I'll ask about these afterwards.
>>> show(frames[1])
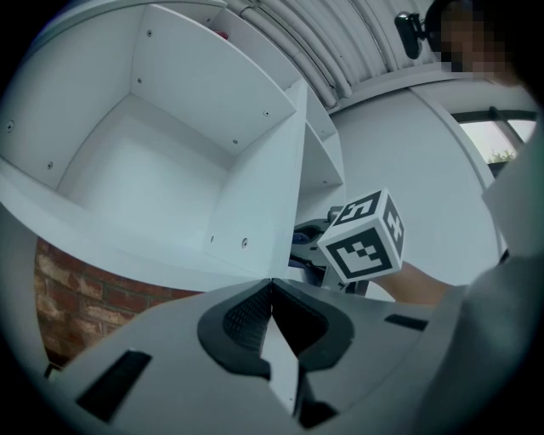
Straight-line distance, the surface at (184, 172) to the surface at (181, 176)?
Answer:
0.4 in.
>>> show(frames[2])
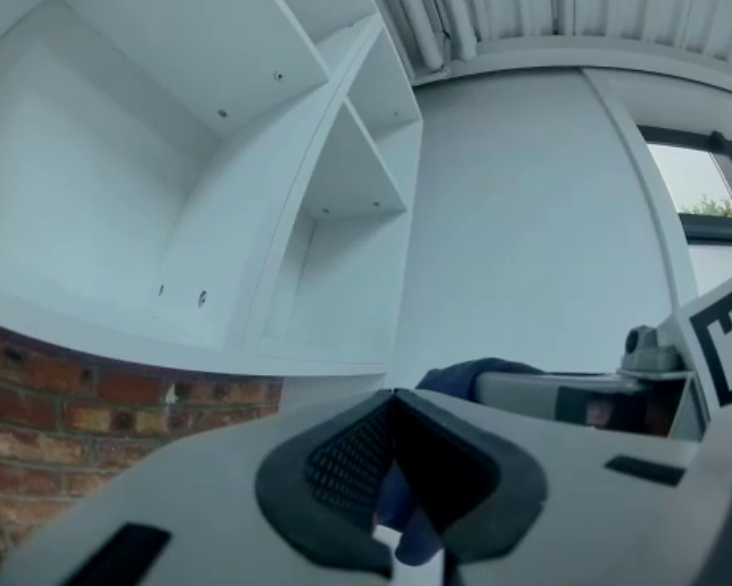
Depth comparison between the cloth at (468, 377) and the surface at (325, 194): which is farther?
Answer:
The surface at (325, 194).
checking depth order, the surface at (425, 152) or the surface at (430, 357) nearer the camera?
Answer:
The surface at (430, 357).
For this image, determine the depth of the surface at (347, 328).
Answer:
18.0 in.
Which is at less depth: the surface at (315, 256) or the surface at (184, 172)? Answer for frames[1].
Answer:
The surface at (315, 256).
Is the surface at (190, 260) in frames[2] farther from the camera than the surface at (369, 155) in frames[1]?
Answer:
No.
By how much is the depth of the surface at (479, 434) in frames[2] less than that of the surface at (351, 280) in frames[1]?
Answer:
2.2 in.
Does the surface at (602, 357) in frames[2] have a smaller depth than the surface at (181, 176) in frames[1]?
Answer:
No.
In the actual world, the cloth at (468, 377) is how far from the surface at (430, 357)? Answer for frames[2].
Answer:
22.6 in.
